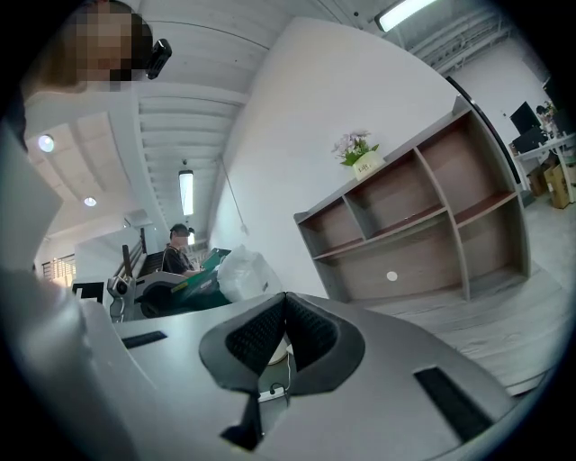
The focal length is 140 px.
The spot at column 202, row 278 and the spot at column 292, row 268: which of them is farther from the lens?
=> The spot at column 292, row 268.
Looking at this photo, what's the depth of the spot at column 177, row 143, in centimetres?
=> 133.6 cm.
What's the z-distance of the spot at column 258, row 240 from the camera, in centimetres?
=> 144.7 cm.
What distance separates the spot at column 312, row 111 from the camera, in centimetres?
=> 64.4 cm.
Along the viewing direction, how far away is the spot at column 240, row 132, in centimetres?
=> 133.6 cm.
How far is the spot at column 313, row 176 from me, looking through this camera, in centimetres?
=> 76.1 cm.
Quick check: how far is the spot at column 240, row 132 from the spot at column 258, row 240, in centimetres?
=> 126.7 cm.
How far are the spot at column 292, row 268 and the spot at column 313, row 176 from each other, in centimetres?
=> 73.1 cm.
